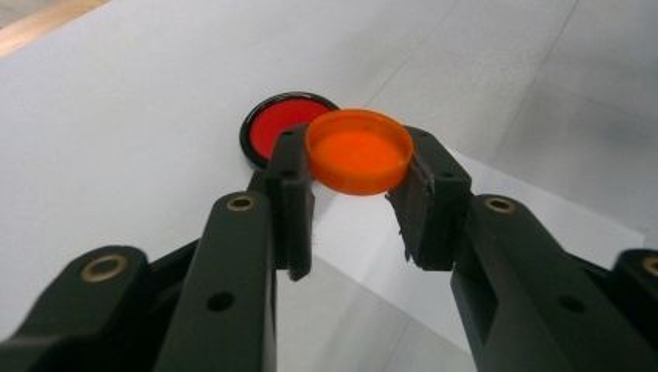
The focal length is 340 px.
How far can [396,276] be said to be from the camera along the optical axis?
0.172m

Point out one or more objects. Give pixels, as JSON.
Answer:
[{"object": "shallow round orange plastic cap", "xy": [357, 152]}]

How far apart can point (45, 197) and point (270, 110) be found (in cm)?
14.9

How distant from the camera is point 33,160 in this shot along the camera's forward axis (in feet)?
0.733

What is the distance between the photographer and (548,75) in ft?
0.837

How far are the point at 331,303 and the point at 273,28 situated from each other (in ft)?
0.802

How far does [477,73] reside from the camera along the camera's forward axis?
0.258 meters

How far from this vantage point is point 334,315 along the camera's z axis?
16.2cm

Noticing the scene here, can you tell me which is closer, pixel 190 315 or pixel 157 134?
pixel 190 315

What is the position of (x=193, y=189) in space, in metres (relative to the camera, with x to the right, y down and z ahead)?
(-0.083, 0.002, 0.206)

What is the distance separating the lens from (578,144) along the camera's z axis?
0.708 ft

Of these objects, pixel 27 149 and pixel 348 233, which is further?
pixel 27 149

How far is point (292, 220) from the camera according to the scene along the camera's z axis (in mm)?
81

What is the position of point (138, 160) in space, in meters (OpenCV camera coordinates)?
(-0.125, -0.017, 0.221)

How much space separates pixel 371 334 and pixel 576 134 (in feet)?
0.618

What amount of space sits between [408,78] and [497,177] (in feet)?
0.337

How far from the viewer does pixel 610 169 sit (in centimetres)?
20.4

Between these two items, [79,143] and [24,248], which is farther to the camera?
[79,143]
